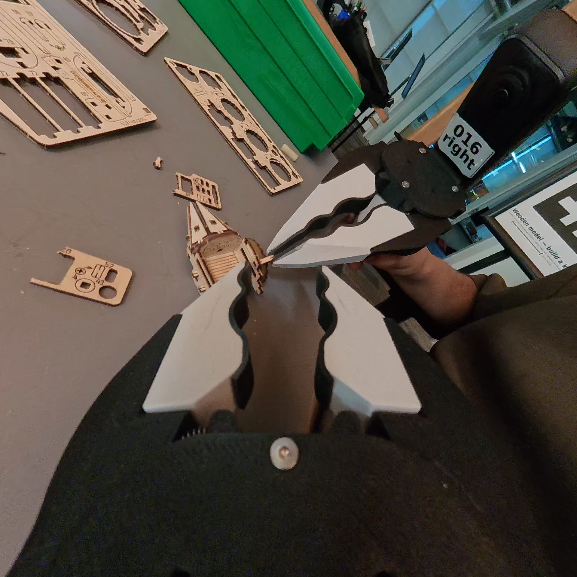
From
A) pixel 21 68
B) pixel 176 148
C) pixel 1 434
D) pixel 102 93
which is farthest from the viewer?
pixel 176 148

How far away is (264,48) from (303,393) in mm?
422

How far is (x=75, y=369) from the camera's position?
100mm

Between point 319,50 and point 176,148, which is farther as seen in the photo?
point 319,50

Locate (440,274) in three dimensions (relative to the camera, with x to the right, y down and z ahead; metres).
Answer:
(0.196, -0.018, 0.313)

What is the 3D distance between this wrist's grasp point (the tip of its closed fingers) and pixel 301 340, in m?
0.076

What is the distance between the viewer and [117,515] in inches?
1.65

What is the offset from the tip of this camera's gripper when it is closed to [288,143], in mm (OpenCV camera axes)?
(0, -207, 217)

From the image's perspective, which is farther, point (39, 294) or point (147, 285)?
point (147, 285)

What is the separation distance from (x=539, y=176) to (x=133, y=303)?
421.7cm

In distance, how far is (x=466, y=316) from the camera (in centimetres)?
35.3

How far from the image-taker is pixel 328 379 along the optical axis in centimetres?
7.2

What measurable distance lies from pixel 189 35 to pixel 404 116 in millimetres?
5771

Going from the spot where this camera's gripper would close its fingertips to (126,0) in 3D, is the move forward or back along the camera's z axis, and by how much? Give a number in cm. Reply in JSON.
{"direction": "forward", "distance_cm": 8.3}

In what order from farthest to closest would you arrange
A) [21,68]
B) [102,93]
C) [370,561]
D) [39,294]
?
[102,93], [21,68], [39,294], [370,561]

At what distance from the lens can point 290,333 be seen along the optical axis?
0.642 ft

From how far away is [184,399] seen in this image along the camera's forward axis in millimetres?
64

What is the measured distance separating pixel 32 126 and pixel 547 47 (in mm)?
258

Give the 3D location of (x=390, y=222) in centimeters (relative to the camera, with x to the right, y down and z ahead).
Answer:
(7.1, -4.6, 16.9)

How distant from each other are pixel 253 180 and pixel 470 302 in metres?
0.340

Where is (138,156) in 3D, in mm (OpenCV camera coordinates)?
(-105, -92, 169)

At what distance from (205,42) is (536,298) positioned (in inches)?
20.82

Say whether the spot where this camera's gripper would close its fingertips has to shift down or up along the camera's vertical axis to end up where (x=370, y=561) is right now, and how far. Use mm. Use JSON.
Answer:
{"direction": "down", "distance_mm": 57}

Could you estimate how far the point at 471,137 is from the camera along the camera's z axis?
162 mm

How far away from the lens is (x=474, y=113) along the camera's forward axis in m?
0.152

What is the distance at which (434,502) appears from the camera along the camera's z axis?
44mm

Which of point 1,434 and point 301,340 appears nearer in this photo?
point 1,434
